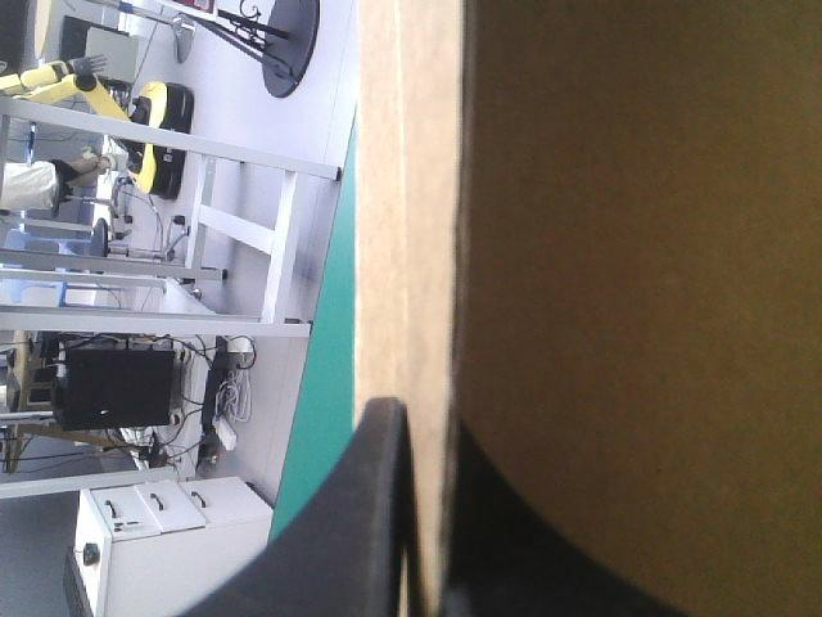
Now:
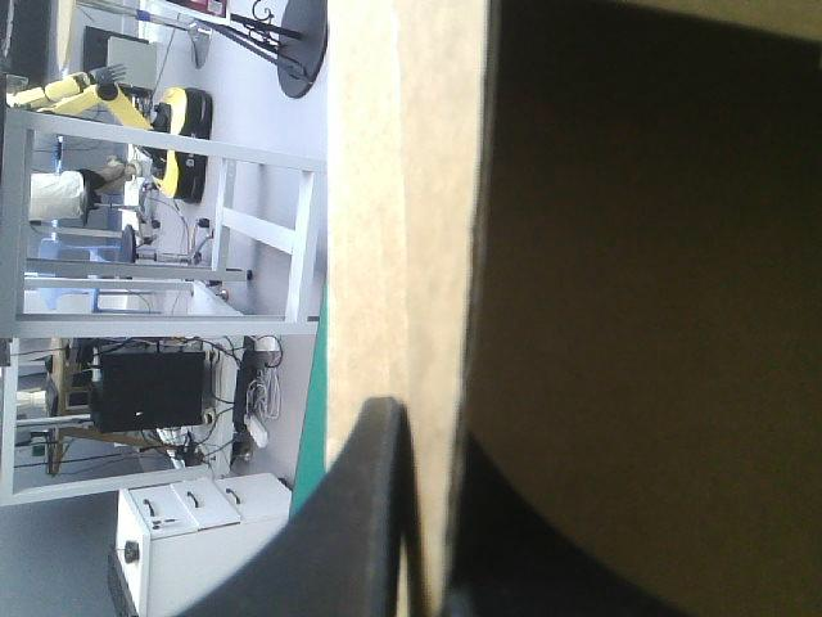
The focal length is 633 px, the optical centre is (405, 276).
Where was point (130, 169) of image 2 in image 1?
[104, 162]
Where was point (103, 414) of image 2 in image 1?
[66, 411]
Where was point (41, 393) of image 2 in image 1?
[2, 388]
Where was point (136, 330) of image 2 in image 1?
[106, 326]
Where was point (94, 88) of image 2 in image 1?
[72, 77]
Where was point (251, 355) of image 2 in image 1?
[223, 356]
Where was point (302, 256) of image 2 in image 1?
[281, 257]
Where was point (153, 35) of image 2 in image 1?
[134, 28]
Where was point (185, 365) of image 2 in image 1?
[154, 364]
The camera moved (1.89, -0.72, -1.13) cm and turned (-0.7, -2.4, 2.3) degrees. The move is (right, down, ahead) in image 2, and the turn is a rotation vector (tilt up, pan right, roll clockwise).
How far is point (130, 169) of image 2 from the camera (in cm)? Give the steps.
In image 1: (104, 162)
Lens distortion: small
Without the rotation = (104, 162) rotated by (0.7, 2.4, -2.3) degrees = (131, 168)
Disparity in x = 131 − 130 = 1 px, too small to triangulate
Depth by eye ≈ 363.8 cm
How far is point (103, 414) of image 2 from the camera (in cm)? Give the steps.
In image 1: (66, 411)
Lens distortion: small
Without the rotation = (66, 411) rotated by (0.7, 2.4, -2.3) degrees = (106, 413)
Disparity in x = 106 − 103 = 3 px, too small to triangulate
Depth by eye ≈ 236.7 cm
